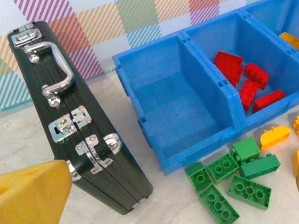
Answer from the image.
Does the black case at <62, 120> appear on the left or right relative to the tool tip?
left

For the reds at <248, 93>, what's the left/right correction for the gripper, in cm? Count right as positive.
+15

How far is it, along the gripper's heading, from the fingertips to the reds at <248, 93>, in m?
0.36

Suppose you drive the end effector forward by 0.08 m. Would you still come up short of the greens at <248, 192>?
yes

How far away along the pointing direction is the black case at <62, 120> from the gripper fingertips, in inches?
5

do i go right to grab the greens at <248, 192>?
yes

